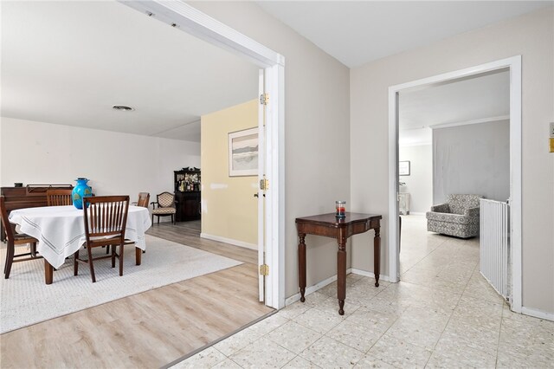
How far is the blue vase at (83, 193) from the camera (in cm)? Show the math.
Edges: (82, 177), (82, 209)
Actual size: about 41.3 cm
Size in pixels = 209 - 177 = 32 px
Focal length: about 270 px
Depth = focal length * actual size / size in pixels = 270 * 41.3 / 32 = 348.5 cm
